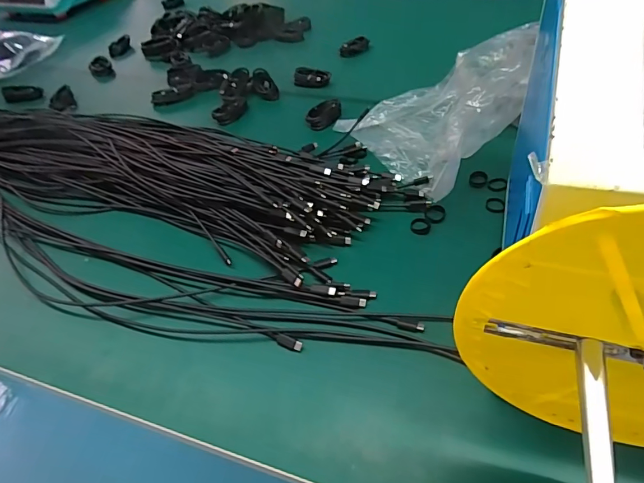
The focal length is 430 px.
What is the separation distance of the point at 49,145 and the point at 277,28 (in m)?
0.575

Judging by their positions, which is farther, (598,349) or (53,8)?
(53,8)

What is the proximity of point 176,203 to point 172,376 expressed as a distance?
233 mm

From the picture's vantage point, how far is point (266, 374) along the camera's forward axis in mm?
419

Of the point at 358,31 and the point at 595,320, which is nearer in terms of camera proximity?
the point at 595,320

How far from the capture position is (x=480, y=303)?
22.4cm

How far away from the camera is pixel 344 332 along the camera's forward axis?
437 millimetres

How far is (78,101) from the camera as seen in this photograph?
2.887 feet

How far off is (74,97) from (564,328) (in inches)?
37.63

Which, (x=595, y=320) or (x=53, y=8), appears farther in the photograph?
(x=53, y=8)

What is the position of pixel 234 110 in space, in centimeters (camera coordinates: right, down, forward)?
(-15.2, -23.2, 77.6)

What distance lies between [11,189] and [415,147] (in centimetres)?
59.0

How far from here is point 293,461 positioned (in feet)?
1.167

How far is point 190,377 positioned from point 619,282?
387mm

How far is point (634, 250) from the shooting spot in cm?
16.9

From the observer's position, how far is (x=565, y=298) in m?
0.202

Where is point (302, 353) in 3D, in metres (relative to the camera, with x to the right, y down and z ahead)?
(-0.018, 0.110, 0.426)

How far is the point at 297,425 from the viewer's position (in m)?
0.376

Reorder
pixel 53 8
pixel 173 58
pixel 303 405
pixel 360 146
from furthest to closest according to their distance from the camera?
pixel 53 8
pixel 173 58
pixel 360 146
pixel 303 405

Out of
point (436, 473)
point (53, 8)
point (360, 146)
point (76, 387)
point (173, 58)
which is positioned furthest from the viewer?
point (53, 8)

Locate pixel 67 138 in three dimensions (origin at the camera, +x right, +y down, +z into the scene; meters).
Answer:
(-0.381, -0.156, 0.686)

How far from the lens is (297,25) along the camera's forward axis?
3.363 feet

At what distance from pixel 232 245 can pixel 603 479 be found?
1.425ft
